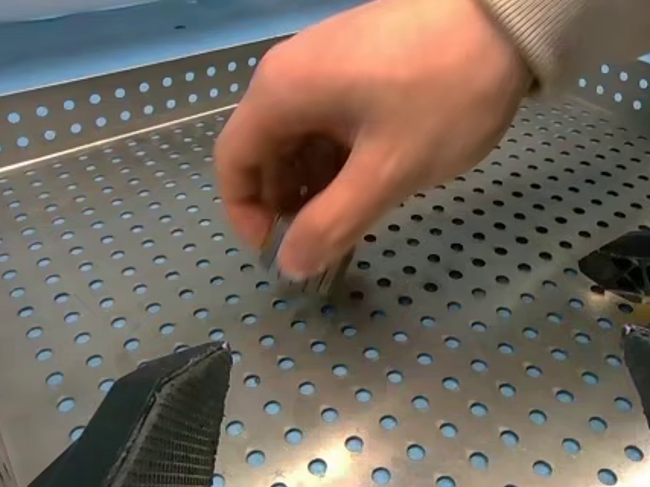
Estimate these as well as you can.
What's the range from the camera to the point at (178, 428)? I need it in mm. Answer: 84 mm
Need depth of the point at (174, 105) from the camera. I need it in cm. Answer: 39.2 cm
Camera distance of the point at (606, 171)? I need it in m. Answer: 0.349 m
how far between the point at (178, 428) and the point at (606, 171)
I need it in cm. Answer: 33.2 cm
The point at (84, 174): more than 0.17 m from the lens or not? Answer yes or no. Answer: yes
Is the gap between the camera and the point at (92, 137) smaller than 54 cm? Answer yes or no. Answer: yes
